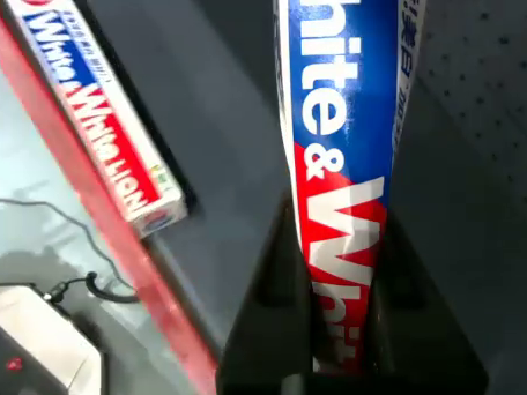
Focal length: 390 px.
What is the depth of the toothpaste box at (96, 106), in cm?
24.1
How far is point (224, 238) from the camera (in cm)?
27.7
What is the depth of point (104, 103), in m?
0.25
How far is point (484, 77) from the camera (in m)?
0.33
